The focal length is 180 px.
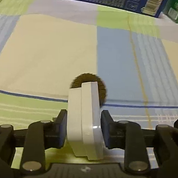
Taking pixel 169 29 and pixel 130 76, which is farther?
pixel 169 29

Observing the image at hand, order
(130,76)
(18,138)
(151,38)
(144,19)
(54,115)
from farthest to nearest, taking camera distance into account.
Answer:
(144,19), (151,38), (130,76), (54,115), (18,138)

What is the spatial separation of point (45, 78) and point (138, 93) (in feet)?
0.431

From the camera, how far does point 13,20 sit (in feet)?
0.954

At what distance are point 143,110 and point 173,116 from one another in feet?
0.166

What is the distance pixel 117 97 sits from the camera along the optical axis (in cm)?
24.4

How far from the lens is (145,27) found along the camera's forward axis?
1.232ft

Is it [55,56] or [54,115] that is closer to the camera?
[54,115]

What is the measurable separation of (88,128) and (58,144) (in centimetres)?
3.3

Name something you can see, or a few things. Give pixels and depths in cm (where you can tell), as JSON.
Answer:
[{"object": "dark brown fuzzy hair tie", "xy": [101, 86]}, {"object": "white square plastic plug adapter", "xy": [84, 122], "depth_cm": 13.6}]

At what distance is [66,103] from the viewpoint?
219mm

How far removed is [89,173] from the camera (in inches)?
2.40

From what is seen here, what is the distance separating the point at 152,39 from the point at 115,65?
0.441 ft

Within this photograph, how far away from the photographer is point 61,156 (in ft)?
0.574

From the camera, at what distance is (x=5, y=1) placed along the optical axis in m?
0.325

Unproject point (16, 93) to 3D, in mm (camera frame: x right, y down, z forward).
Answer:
(-88, 7, 211)

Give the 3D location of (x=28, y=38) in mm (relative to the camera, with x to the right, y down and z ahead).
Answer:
(-97, -80, 273)

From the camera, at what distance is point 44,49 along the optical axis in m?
0.266
